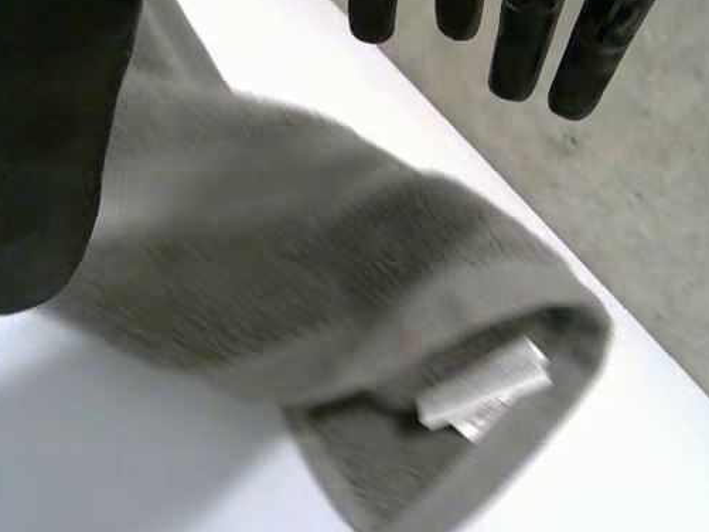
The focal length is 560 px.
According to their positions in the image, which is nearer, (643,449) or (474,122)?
(643,449)

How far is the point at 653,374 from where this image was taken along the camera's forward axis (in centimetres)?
52.2

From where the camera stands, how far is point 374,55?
594 millimetres

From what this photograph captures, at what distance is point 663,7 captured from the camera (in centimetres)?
48.0

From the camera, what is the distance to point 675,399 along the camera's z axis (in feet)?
1.695

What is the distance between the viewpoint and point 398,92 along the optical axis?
0.573m

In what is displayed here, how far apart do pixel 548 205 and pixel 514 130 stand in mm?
86

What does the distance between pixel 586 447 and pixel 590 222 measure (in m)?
0.244

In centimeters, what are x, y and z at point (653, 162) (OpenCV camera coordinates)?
(28.2, -9.8, 52.2)

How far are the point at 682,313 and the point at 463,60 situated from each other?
1.104ft

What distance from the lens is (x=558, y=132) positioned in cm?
55.4

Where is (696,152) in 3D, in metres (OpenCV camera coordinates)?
(0.312, -0.104, 0.502)

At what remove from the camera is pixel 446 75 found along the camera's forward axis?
1.938ft

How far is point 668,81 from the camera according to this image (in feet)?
1.625

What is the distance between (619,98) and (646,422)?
29.2 centimetres

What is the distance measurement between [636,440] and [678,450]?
5.4 cm

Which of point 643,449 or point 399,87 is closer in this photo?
point 643,449

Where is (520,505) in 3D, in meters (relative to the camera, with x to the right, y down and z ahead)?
(0.103, 0.149, 0.354)

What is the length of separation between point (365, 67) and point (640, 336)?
384mm

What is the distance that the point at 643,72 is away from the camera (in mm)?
503
